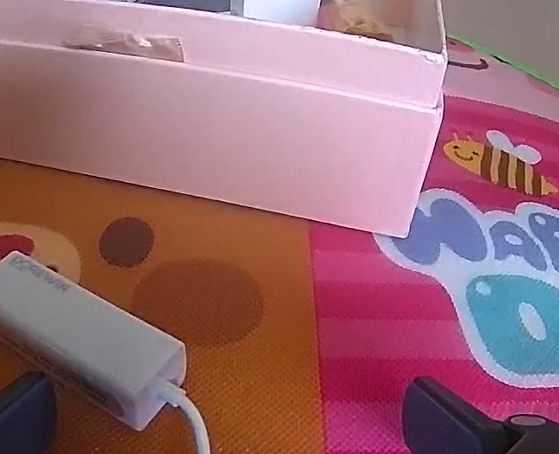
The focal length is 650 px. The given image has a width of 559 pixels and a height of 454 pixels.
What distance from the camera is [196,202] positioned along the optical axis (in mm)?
224

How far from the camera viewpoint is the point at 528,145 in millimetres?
291

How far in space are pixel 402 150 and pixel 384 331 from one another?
0.06 m

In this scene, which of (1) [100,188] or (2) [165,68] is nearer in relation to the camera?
(2) [165,68]

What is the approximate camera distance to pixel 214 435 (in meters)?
0.15

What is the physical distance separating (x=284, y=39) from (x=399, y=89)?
37 mm

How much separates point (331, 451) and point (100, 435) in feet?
0.19

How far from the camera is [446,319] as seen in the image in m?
0.19

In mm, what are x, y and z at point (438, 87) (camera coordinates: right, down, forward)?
(47, -41, 185)

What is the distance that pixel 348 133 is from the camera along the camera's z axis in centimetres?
19.8

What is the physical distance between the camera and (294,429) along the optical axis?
158 millimetres

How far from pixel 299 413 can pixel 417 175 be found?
0.09 metres

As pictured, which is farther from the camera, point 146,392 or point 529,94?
point 529,94

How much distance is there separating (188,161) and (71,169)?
0.152 feet

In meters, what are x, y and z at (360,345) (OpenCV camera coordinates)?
(0.024, 0.034, 0.183)

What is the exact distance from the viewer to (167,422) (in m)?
0.16

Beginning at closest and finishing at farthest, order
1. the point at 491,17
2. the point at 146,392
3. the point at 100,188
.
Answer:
1. the point at 146,392
2. the point at 100,188
3. the point at 491,17

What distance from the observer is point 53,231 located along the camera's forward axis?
0.20m

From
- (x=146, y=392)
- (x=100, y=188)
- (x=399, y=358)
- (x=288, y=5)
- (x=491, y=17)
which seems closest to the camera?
(x=146, y=392)

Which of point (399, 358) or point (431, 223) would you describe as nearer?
point (399, 358)

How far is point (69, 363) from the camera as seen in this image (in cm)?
14.7

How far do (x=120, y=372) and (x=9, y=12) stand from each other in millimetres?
127

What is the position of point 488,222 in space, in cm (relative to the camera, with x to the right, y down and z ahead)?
(7.9, -0.2, 23.5)
